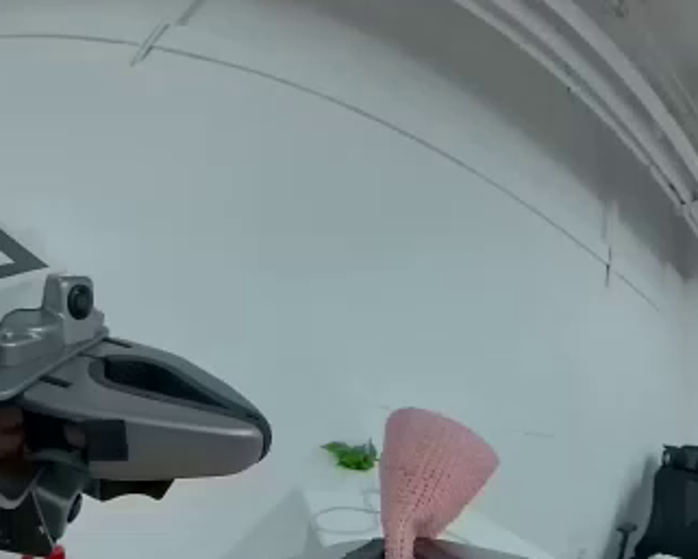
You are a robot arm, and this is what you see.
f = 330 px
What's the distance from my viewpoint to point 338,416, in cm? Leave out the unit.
104
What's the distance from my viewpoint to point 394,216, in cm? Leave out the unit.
127
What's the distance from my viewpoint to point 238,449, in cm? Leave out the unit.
13
